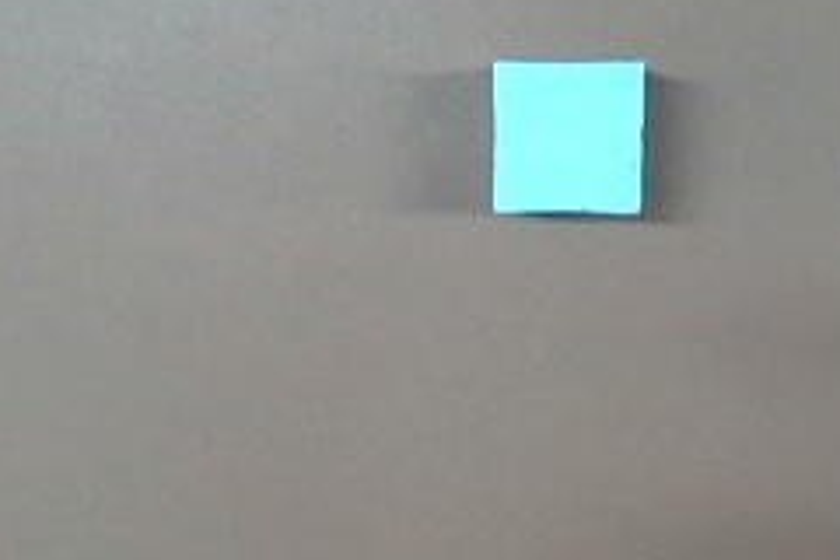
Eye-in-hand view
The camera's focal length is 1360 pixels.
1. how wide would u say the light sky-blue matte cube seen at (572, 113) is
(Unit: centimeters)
Looks like 5.8 cm.
